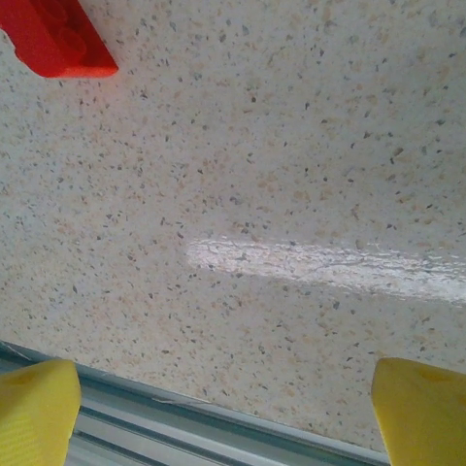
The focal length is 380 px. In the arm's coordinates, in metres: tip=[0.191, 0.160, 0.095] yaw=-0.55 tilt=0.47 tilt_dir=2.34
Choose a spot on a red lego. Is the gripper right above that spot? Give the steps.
Red lego: at (56, 41)
Spot straight below the gripper: (310, 254)
Gap right in the image ≈ -0.102 m
Gap up in the image ≈ 0.089 m
Image right, in the arm's axes = (cos(yaw), sin(yaw)) = (cos(-0.55), sin(-0.55)) = (0.853, -0.523)
Image up, in the arm's axes = (-sin(yaw), cos(yaw)) = (0.523, 0.853)
Move = gap right * image right + gap up * image up = -0.102 * (0.853, -0.523) + 0.089 * (0.523, 0.853) = (-0.040, 0.129) m
Goal = tip + move = (0.191, 0.160) + (-0.040, 0.129) = (0.151, 0.289) m
Distance to move = sqrt((-0.040)^2 + 0.129^2) = 0.135 m
Lined up (within 0.02 m)? 0.135 >= 0.02, so no
